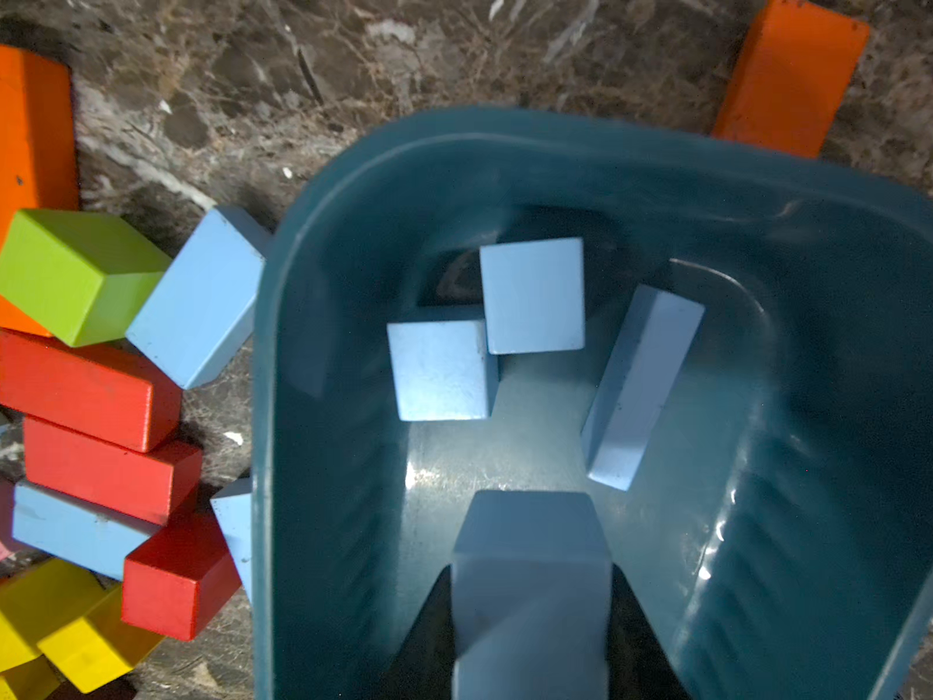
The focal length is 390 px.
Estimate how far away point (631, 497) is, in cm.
16.1
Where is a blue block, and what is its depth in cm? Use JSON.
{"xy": [193, 324], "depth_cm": 14.2}
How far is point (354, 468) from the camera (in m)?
0.132
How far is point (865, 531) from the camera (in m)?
0.115
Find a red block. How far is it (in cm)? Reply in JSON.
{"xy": [181, 574], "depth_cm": 15.2}
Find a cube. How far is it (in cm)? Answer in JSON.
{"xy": [80, 270], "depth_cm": 12.5}
